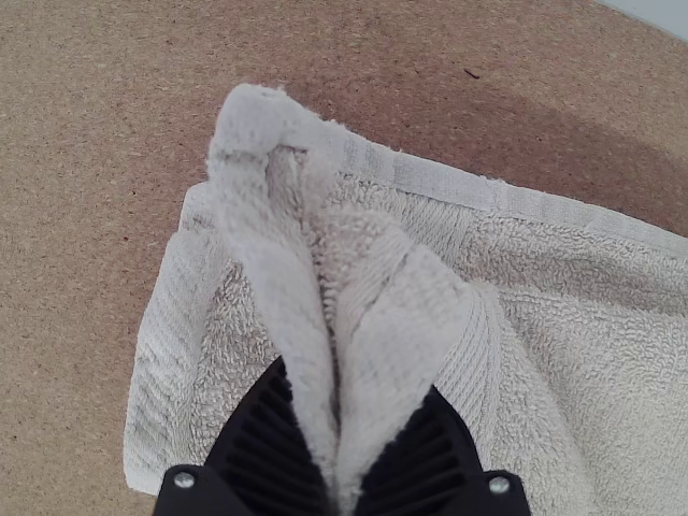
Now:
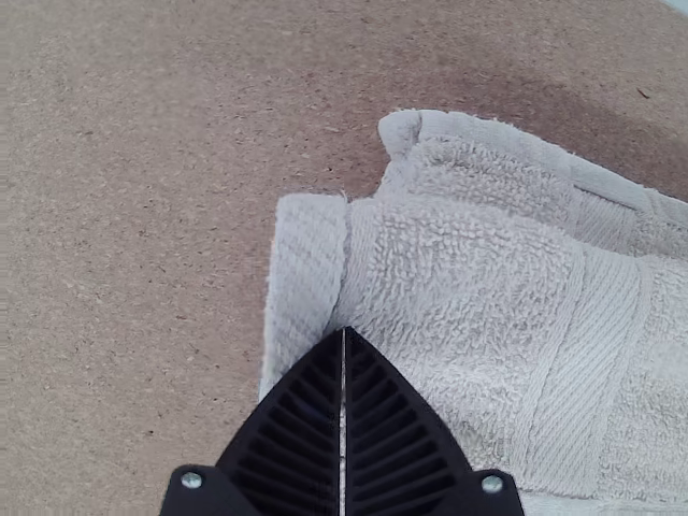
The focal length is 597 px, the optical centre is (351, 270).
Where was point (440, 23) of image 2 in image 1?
[241, 32]
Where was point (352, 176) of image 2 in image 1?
[153, 198]
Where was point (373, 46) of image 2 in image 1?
[174, 68]
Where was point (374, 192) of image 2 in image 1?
[172, 212]
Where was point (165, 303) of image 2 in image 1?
[13, 325]
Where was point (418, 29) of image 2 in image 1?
[219, 42]
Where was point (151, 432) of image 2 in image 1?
[15, 437]
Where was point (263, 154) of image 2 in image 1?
[79, 184]
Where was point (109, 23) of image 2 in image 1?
out of view
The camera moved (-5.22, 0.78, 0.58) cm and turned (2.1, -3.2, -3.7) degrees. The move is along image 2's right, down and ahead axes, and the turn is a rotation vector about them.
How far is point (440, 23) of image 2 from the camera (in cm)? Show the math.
In image 1: (241, 32)
Lens distortion: too large to triangulate
Depth ~ 18.3 cm
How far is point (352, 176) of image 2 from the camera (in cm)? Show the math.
In image 1: (153, 198)
Lens distortion: too large to triangulate
Depth ~ 17.9 cm
